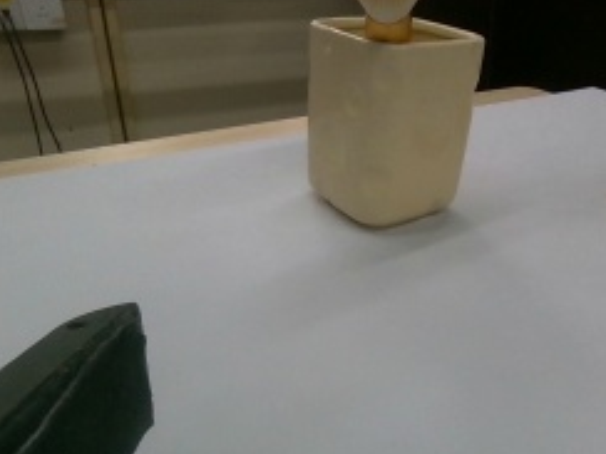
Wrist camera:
I'm about to grab the beige cup. How wide is it?
A) 13.4 centimeters
B) 9.6 centimeters
C) 18.8 centimeters
D) 26.4 centimeters
=> B
